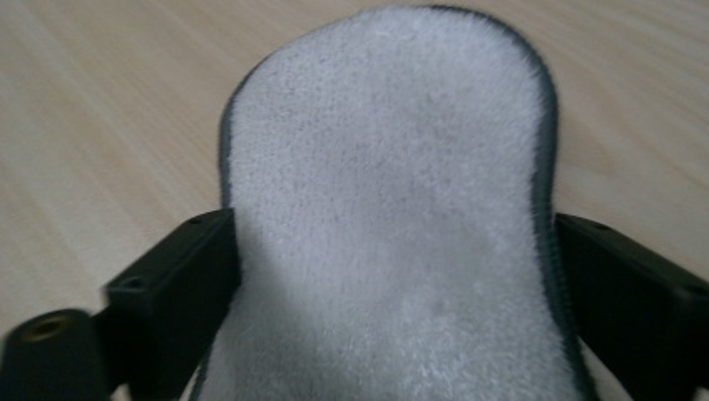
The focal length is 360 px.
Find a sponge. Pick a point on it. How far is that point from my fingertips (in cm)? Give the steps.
Where the fingertips would meet: pixel (382, 221), depth ~ 11.2 cm
Sponge: pixel (400, 304), depth ~ 8.5 cm
Ahead = object depth - fingertip depth = 8.5 - 11.2 = -2.7 cm
Right of the fingertips ~ 0.2 cm
Down from the fingertips ~ 1.8 cm
Straight-line distance = sqrt(ahead**2 + right**2 + down**2) = sqrt((-2.7)**2 + 0.2**2 + 1.8**2) = 3.3 cm
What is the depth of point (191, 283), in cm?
6.9
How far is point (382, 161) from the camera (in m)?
0.098
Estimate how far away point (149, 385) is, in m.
0.060
